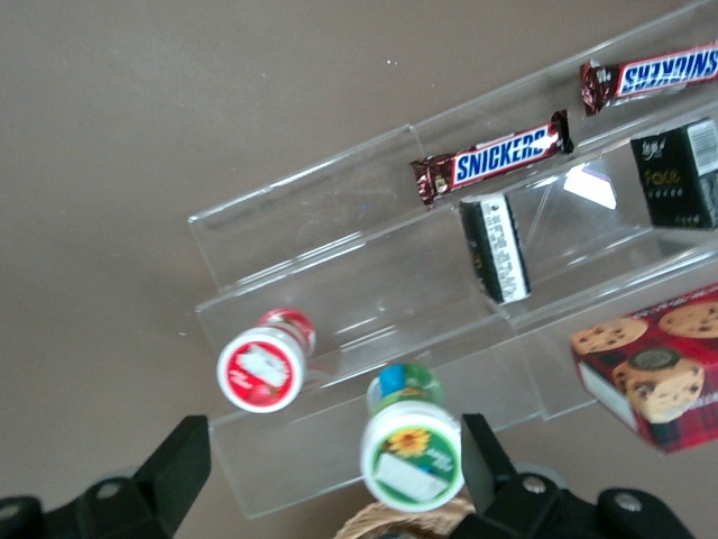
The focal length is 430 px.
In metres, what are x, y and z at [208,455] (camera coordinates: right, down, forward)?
(-0.050, 0.059, 0.137)

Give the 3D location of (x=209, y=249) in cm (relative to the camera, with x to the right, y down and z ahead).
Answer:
(-16.0, -2.1, 44.5)

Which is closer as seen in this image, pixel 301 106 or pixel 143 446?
pixel 301 106

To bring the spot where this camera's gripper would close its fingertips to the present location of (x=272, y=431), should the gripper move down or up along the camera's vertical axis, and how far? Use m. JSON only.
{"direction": "down", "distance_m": 0.065}

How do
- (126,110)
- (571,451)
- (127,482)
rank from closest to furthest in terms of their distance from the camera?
(127,482), (126,110), (571,451)

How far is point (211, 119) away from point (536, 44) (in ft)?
1.068

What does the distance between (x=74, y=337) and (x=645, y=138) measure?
1.849 ft

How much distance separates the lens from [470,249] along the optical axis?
0.328 metres

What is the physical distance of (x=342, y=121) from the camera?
426 millimetres

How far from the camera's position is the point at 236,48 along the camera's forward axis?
1.378 feet

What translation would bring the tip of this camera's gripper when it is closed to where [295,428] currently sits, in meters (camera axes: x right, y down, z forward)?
(-0.040, 0.062, 0.159)

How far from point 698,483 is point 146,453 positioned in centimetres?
60.4

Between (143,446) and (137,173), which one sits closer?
(137,173)

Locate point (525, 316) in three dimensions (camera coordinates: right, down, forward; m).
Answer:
(0.112, 0.032, 0.301)

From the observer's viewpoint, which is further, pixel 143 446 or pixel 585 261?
pixel 143 446

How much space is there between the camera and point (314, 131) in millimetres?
428

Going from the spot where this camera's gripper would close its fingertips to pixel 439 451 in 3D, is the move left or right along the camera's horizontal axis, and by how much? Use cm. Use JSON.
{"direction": "right", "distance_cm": 4.8}

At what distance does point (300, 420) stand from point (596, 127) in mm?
381

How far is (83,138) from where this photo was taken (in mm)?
435

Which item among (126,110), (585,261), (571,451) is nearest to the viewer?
(585,261)

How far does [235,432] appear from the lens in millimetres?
315

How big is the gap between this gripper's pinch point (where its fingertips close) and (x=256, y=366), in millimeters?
138

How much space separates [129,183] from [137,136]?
4.8cm

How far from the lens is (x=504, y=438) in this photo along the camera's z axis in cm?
46.4

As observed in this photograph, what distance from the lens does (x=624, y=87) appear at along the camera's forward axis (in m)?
0.367

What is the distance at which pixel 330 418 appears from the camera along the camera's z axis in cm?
31.2

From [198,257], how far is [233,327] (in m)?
0.081
